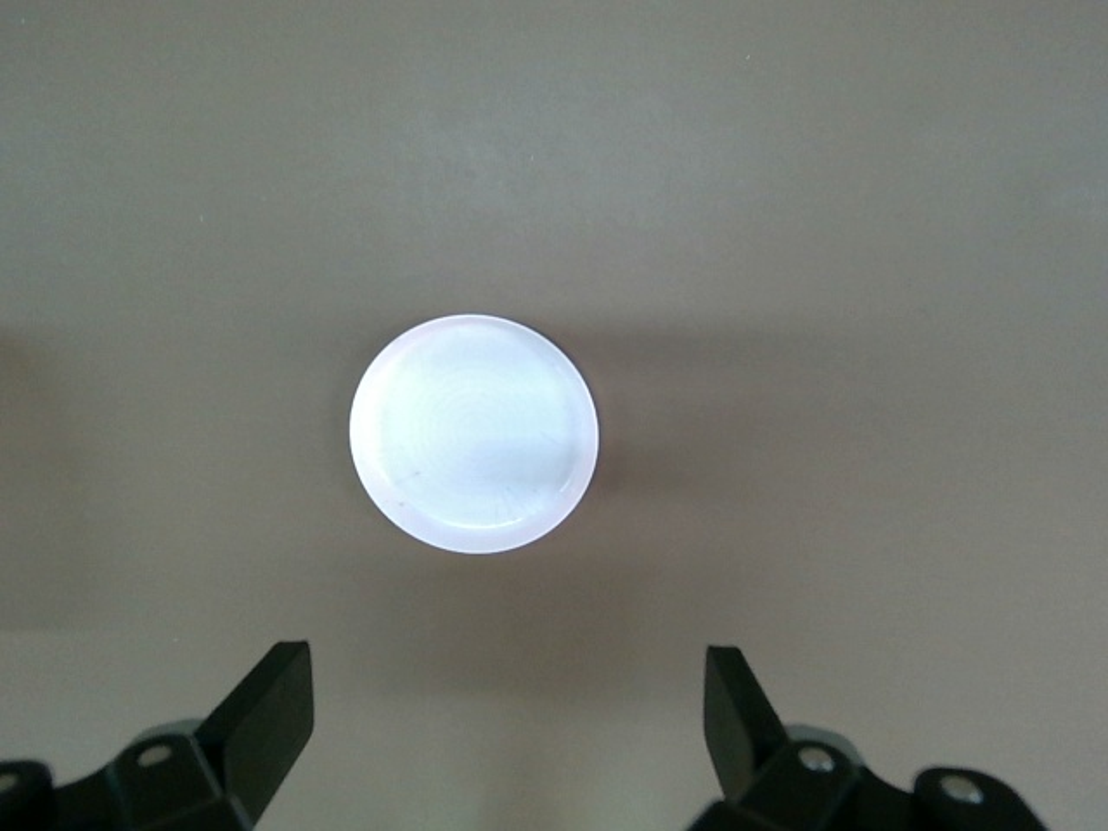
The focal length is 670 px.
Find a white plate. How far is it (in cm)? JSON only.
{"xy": [475, 433], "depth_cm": 51.6}
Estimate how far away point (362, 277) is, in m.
0.489
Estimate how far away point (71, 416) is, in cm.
51.5
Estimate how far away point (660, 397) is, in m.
0.511
